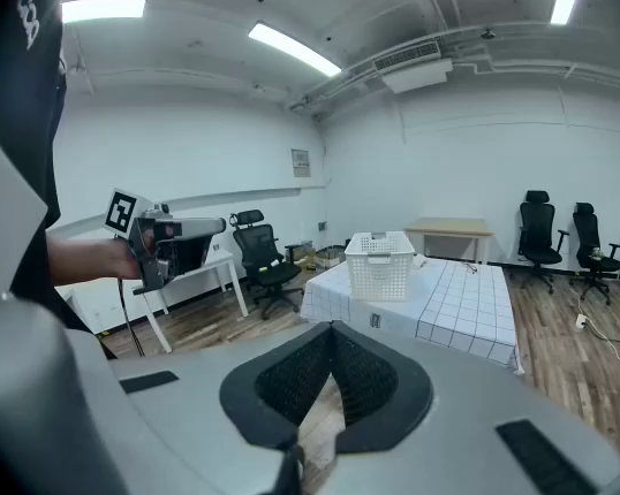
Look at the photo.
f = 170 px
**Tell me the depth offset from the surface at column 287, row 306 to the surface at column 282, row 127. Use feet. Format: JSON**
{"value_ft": 2.6}

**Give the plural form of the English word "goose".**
Geese

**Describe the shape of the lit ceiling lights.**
Long and rectangular

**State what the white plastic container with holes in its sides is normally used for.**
It is normally used for holding, storing or carrying items.

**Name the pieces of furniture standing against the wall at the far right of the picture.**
Black office chairs

